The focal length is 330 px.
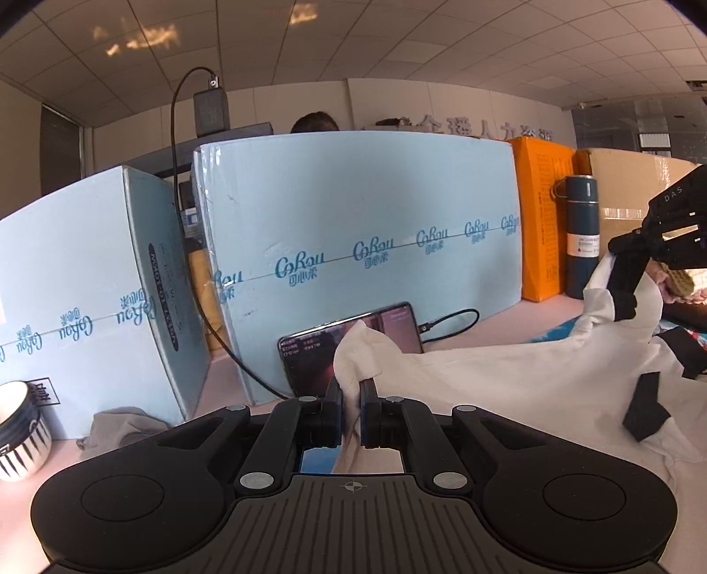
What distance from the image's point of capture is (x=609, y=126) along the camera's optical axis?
3.870m

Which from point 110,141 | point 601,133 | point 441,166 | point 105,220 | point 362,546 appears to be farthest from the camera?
point 601,133

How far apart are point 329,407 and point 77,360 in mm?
322

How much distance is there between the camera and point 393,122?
3546mm

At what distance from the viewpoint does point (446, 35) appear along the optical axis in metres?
2.367

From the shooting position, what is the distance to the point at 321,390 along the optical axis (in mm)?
330

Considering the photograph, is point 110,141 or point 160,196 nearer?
point 160,196

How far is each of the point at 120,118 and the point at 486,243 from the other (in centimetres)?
436.4

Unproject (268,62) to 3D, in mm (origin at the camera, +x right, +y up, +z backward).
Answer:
(-896, 2497, -2654)

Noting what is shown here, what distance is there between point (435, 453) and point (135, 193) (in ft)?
1.048

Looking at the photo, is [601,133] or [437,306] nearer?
[437,306]

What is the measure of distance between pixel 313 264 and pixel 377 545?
298 millimetres

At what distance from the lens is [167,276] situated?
324 millimetres

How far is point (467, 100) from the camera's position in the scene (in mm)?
3916

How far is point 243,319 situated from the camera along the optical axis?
305mm

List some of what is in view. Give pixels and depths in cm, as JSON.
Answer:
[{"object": "pink tabletop", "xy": [495, 322], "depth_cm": 45.9}, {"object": "propped smartphone", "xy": [309, 353], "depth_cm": 32.9}]

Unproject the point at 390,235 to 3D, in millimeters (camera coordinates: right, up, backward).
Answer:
(39, 77, -364)

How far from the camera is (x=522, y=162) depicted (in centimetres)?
45.1
